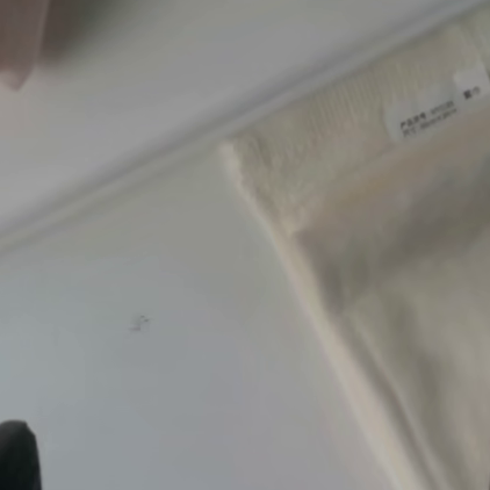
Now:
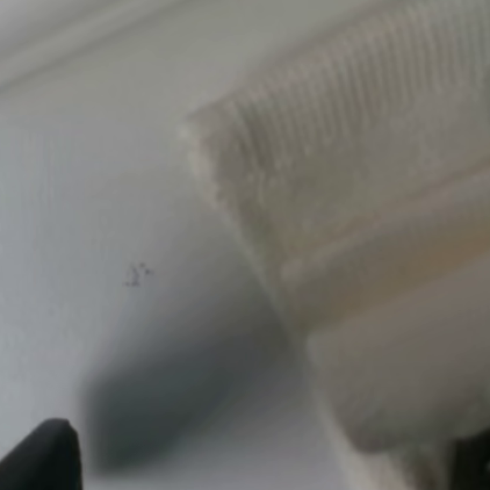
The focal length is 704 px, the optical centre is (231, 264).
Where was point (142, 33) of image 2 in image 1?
[130, 191]
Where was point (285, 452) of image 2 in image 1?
[222, 432]
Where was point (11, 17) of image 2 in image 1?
[62, 187]
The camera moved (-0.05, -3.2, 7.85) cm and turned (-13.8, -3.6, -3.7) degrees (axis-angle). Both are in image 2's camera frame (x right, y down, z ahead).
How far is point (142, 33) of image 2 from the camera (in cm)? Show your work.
Match in image 1: (130, 191)
Lens distortion: small
Corrected for the turn = (130, 191) rotated by (13.8, 3.6, 3.7) degrees = (181, 7)
Disparity in x = 181 - 142 = 39 px
Pixels from centre = 181 - 231 = -50 px
Depth = (focal length * move right - pixels from centre * move ahead) / disparity = (704 * (-0.05) - (-50) * 7.85) / 39 = (-35.2 - (-392.5)) / 39 = 357.3 / 39 = 9.2 cm
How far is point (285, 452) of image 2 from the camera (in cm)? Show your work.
Match in image 1: (222, 432)
Lens distortion: small
Corrected for the turn = (222, 432) rotated by (13.8, 3.6, 3.7) degrees = (261, 260)
Disparity in y = 260 - 452 = -192 px
Pixels from centre = 260 - 264 = -4 px
Depth = (focal length * move down - pixels from centre * move ahead) / disparity = (704 * (-3.2) - (-4) * 7.85) / (-192) = (-2252.8 - (-31.4)) / (-192) = -2221.4 / (-192) = 11.6 cm
